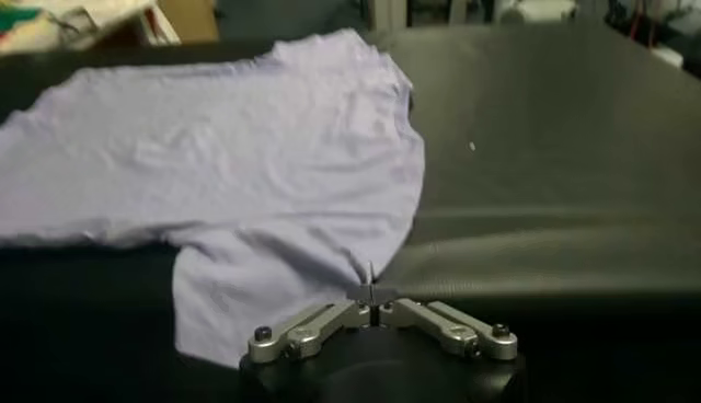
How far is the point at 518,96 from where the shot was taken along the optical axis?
378mm

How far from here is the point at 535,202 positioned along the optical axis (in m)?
0.262

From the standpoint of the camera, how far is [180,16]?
6.764 feet

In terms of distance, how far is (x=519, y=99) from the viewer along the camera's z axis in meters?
0.376

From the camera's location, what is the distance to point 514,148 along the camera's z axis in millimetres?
313
